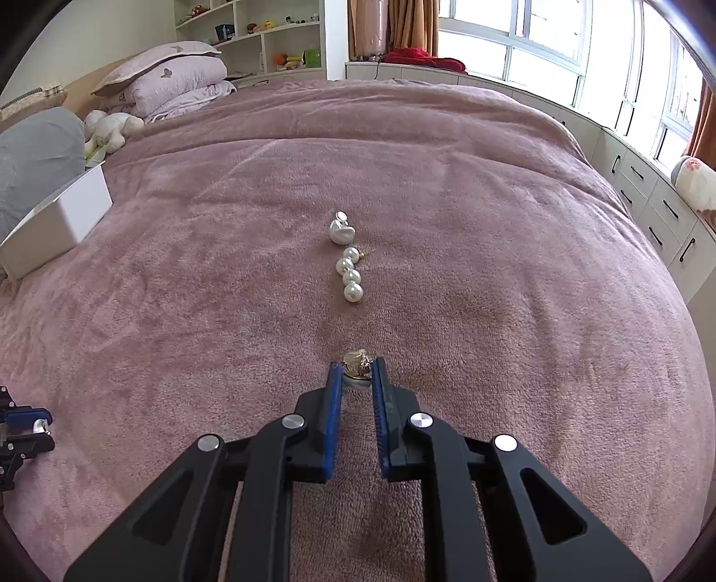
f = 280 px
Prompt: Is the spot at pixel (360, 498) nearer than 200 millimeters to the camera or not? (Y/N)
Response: Y.

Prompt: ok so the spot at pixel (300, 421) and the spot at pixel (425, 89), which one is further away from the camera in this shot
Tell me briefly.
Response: The spot at pixel (425, 89), by depth.

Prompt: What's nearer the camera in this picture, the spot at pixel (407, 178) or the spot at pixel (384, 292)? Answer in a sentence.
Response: The spot at pixel (384, 292) is nearer the lens.

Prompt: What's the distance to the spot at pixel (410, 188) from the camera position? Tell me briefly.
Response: About 259 millimeters.

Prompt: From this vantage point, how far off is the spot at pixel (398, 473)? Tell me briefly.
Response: Roughly 65 millimeters.

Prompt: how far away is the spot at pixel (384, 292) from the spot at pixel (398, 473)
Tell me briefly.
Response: Straight line: 118 millimeters.

